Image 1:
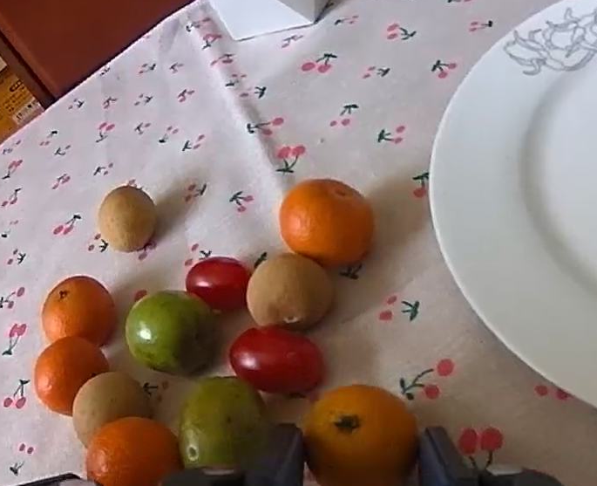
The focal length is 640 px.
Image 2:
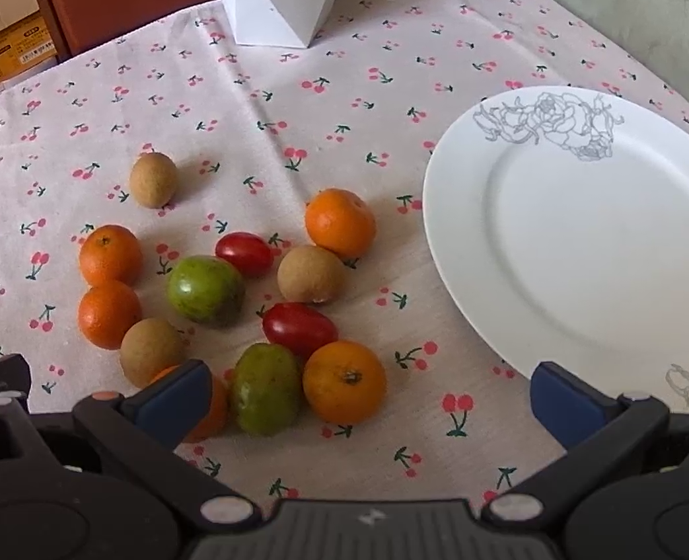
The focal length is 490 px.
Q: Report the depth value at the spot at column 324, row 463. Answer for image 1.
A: Roughly 14.0 cm from the viewpoint.
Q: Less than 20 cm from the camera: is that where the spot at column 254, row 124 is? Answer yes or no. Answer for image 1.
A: No.
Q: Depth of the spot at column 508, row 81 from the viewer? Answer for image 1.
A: It's roughly 23.4 cm from the lens.
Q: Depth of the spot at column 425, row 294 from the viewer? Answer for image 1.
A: The camera is 20.7 cm from the spot at column 425, row 294.
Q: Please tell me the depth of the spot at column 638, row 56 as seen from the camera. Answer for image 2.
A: 34.8 cm or so.
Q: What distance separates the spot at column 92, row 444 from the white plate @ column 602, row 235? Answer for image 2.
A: Around 23.7 cm.
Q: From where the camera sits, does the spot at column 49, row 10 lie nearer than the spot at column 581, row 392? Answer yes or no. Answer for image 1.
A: No.
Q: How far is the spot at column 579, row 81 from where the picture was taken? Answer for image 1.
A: Roughly 22.8 cm.
